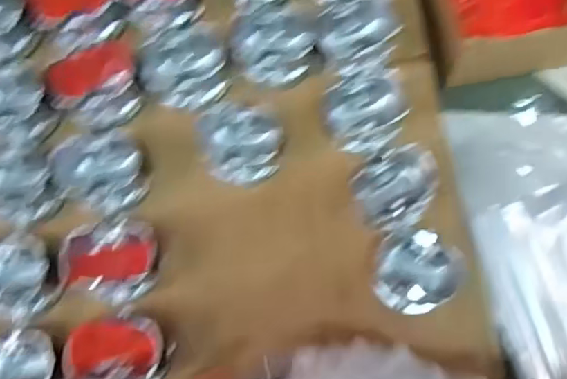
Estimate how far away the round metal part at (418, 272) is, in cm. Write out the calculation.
Opposite edges: (375, 273), (461, 273)
Physical size ≈ 7.4 cm
Apparent size = 461 - 375 = 86 px
Focal length ≈ 550 px
Depth = focal length × physical size / apparent size = 550 × 7.4 / 86 = 47.3 cm
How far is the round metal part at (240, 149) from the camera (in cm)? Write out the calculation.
Opposite edges: (199, 141), (284, 141)
Physical size ≈ 7.3 cm
Apparent size = 284 - 199 = 85 px
Depth = focal length × physical size / apparent size = 550 × 7.3 / 85 = 47.2 cm
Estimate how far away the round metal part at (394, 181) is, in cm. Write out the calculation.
Opposite edges: (395, 148), (395, 228)
Physical size ≈ 6.9 cm
Apparent size = 228 - 148 = 80 px
Depth = focal length × physical size / apparent size = 550 × 6.9 / 80 = 47.4 cm
